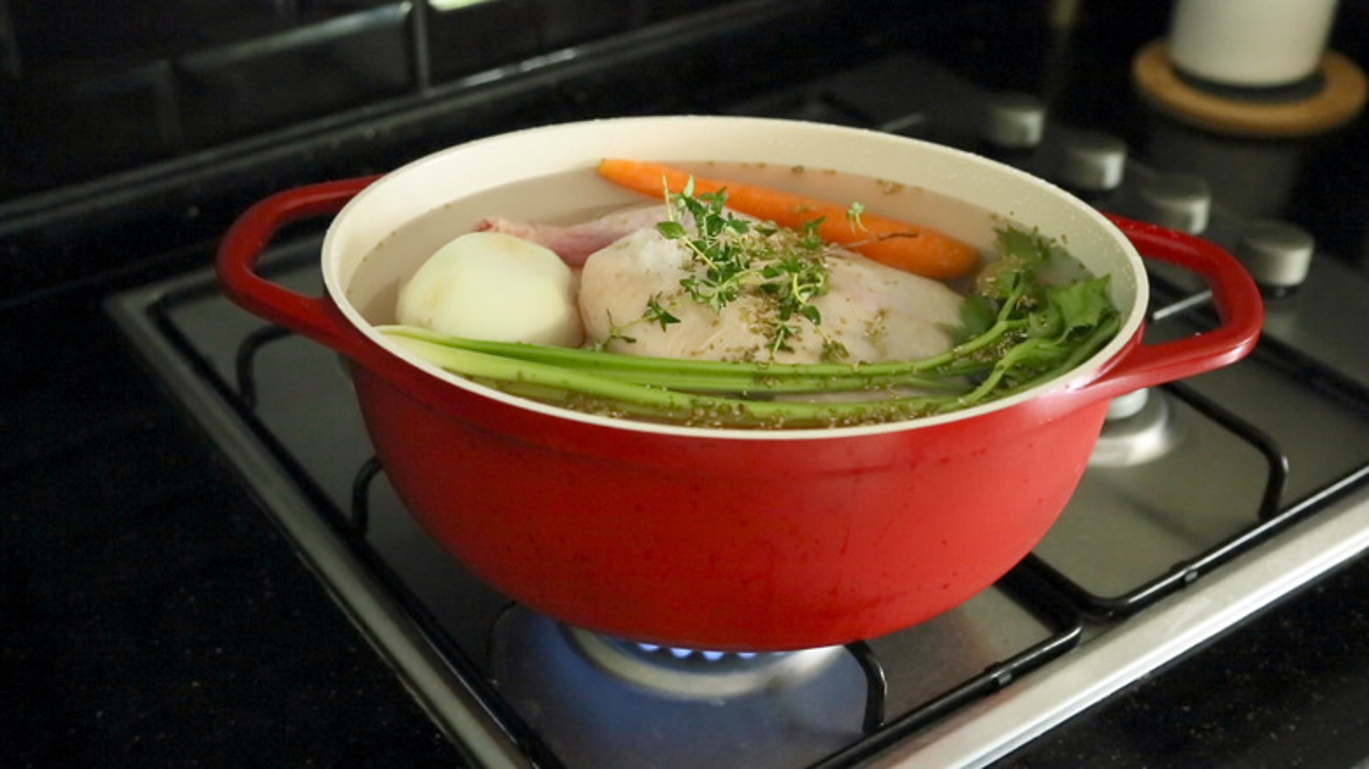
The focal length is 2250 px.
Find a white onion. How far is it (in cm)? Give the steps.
Position in the image: (494, 292)
Opposite edges: (406, 285), (574, 301)
Size in pixels = √((574 − 406)² + (301 − 285)²) = 169 px
Real size ≈ 6.2 cm
Depth = focal length × real size ÷ size in pixels = 2250 × 6.2 ÷ 169 = 82.5 cm
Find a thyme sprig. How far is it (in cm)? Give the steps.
Position in the image: (746, 262)
Opposite edges: (667, 218), (820, 313)
Size in pixels = √((820 − 667)² + (313 − 218)²) = 180 px
Real size ≈ 6.5 cm
Depth = focal length × real size ÷ size in pixels = 2250 × 6.5 ÷ 180 = 81.2 cm
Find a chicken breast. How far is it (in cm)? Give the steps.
Position in the image: (748, 320)
Opposite edges: (580, 299), (959, 320)
Size in pixels = √((959 − 580)² + (320 − 299)²) = 380 px
Real size ≈ 13.8 cm
Depth = focal length × real size ÷ size in pixels = 2250 × 13.8 ÷ 380 = 81.7 cm
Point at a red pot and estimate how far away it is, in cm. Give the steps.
Position in the image: (702, 483)
Opposite edges: (225, 287), (1236, 357)
Size in pixels = √((1236 − 225)² + (357 − 287)²) = 1013 px
Real size ≈ 33.2 cm
Depth = focal length × real size ÷ size in pixels = 2250 × 33.2 ÷ 1013 = 73.7 cm
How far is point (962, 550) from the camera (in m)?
0.74
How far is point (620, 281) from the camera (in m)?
0.82
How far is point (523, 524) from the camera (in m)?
0.74
